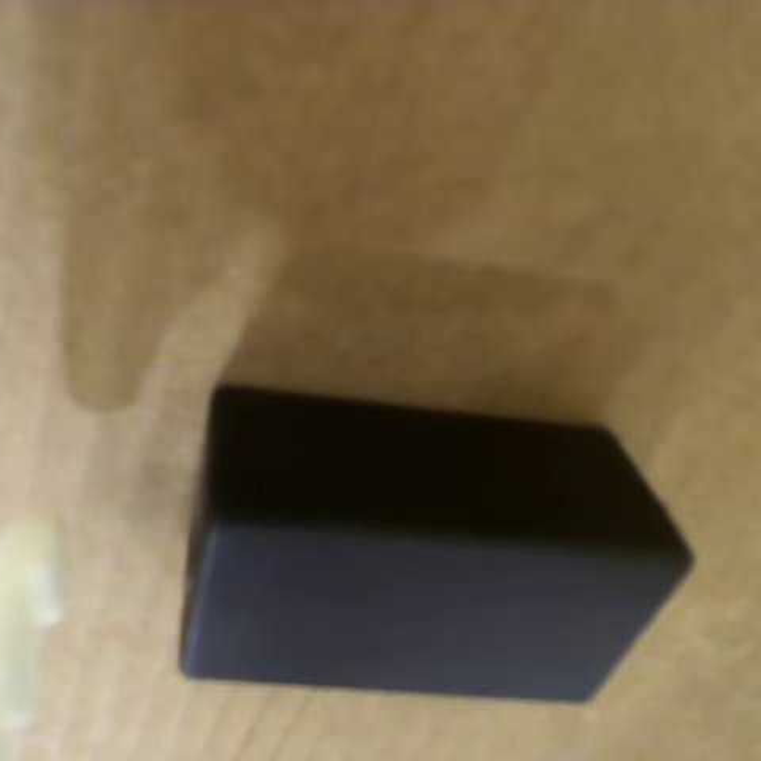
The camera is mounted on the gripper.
**Question:** Report the longest visible dimension of the block.
A: 0.02m B: 0.04m
**Answer:** B

**Question:** Estimate the distance from the camera to the block.
A: 0.35m B: 0.05m C: 0.18m D: 0.09m
**Answer:** D

**Question:** Across, is the block bigger than 0.036m?
A: Yes B: No
**Answer:** B

